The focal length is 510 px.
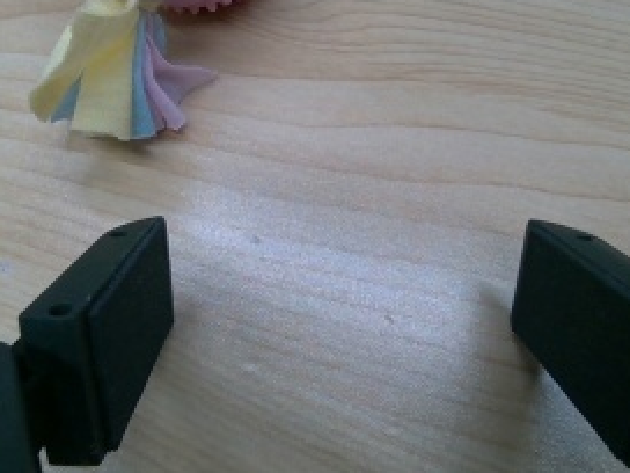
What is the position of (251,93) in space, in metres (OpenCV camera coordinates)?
(-0.017, -0.038, 0.133)

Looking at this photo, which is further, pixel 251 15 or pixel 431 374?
pixel 251 15

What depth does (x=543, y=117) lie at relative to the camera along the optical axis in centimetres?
13.1

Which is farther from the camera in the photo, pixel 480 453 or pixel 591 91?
pixel 591 91

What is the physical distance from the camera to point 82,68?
0.351 ft

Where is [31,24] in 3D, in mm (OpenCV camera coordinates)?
(-83, -62, 143)

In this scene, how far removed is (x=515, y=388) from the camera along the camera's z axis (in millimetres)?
98

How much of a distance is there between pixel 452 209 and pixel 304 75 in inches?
2.14

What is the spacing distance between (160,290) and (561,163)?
0.10 meters

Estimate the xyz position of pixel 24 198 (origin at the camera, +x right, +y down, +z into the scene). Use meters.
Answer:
(-0.068, -0.009, 0.116)

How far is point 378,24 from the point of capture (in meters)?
0.15

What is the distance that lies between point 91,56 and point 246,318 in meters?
0.07

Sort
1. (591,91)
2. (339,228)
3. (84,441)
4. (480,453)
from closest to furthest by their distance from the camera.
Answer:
(84,441), (480,453), (339,228), (591,91)

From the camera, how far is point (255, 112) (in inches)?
5.10

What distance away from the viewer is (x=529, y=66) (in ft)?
0.46

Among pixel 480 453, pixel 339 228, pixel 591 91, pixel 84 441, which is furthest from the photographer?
pixel 591 91

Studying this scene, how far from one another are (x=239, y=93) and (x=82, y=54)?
0.04 metres

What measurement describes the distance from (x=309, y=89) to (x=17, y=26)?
8.8 cm

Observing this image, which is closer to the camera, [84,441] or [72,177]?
[84,441]

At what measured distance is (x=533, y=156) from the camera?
0.12 meters

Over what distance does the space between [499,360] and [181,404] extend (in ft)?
0.20

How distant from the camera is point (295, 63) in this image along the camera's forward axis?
5.44 inches

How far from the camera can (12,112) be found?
128 millimetres
